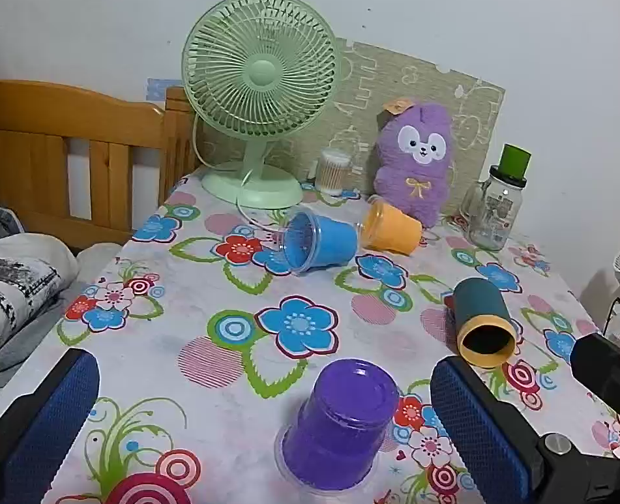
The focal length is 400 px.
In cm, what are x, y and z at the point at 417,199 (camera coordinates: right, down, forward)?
(18.8, -8.8, 67.5)

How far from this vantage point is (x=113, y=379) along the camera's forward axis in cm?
28.1

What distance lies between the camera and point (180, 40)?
64.6cm

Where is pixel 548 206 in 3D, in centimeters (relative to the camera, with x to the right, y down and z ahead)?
(54.7, -9.7, 79.3)

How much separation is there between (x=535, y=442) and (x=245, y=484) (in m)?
0.221

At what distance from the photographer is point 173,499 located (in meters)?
0.212

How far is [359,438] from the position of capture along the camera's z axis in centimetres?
22.0

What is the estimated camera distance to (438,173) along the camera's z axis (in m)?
0.675

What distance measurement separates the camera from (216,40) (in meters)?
0.469

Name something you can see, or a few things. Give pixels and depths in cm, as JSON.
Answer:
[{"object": "purple cup", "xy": [340, 425], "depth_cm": 21.5}, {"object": "orange cup", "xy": [390, 226], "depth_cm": 55.2}, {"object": "green desk fan", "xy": [259, 94], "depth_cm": 50.3}, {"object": "purple plush toy", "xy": [415, 160], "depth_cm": 66.4}, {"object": "green lid", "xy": [514, 162], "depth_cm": 61.6}, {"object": "blue cup", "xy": [319, 241], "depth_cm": 45.4}]

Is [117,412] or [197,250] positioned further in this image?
[197,250]

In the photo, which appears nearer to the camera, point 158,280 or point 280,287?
point 158,280

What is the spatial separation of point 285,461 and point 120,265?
286 mm

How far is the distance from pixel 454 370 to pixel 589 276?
1044mm

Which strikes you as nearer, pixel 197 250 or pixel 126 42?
pixel 197 250

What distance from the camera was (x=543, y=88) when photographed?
67.6cm

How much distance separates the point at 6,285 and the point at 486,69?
88.8 cm

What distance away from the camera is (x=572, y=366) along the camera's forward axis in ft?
0.424
